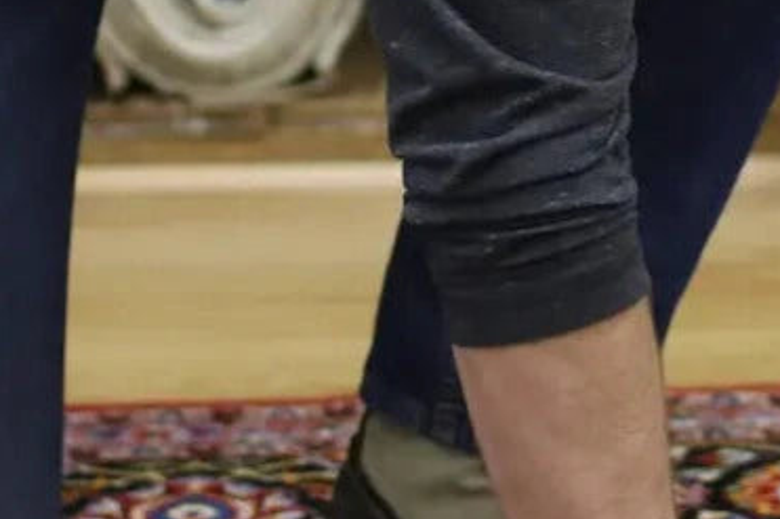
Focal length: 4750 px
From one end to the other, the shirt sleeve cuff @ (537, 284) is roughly 0.1 m.
